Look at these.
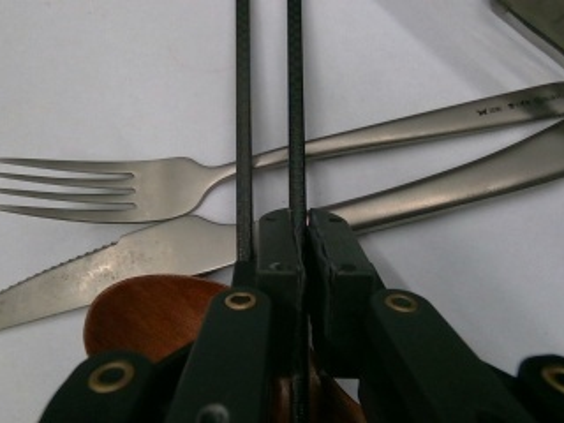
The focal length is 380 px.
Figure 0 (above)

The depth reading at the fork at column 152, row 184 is 13 cm.
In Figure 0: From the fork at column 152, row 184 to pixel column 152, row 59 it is 6 cm.
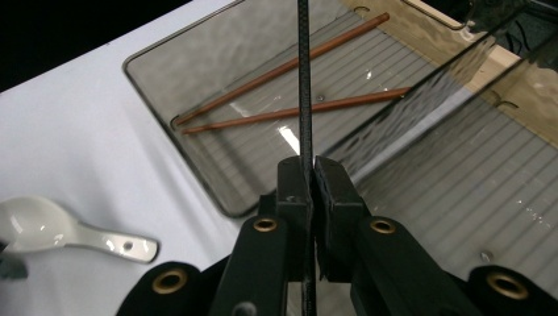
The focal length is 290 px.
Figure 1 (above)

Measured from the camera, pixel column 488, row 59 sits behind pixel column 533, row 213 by 4 cm.
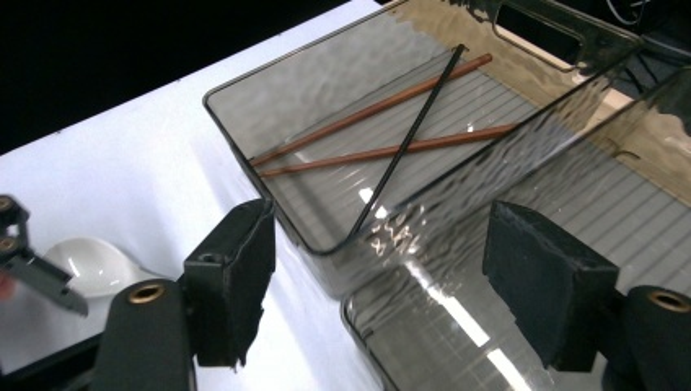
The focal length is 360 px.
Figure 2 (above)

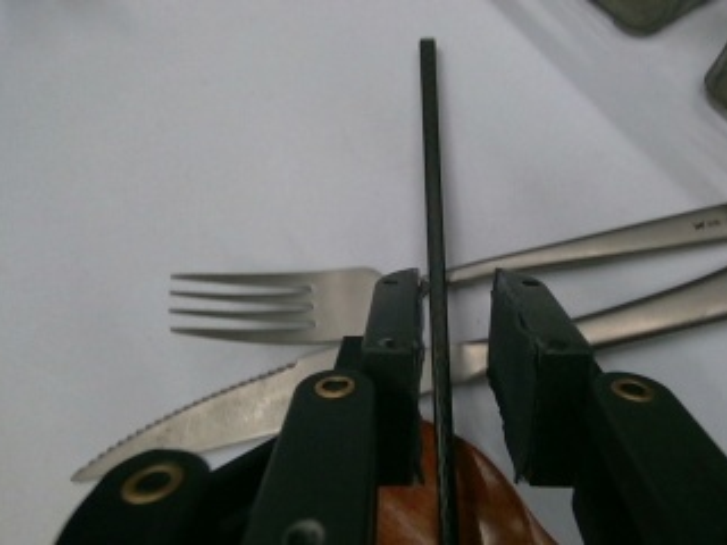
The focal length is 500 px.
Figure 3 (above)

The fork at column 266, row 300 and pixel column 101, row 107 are 12 cm apart.
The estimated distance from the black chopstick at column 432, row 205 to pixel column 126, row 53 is 15 cm.
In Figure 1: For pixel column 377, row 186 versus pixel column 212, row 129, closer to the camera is pixel column 377, row 186.
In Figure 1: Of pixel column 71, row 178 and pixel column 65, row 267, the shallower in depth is pixel column 65, row 267.
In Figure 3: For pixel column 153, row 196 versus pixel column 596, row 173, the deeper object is pixel column 153, row 196.
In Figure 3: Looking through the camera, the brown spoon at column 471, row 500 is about 11 cm away.
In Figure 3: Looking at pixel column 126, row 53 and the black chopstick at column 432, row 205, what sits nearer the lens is the black chopstick at column 432, row 205.
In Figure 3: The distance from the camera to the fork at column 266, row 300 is 16 cm.
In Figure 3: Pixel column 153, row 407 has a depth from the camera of 15 cm.
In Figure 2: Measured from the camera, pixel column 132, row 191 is 31 cm away.
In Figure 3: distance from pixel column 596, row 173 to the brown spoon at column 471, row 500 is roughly 11 cm
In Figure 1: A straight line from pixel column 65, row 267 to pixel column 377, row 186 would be 25 cm long.
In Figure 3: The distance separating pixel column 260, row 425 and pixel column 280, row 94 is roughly 12 cm.
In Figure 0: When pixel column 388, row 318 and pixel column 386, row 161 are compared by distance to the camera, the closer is pixel column 388, row 318.
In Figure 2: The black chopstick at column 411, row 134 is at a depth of 29 cm.
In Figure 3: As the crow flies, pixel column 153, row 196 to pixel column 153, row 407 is 8 cm.
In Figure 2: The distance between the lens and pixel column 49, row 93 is 40 cm.
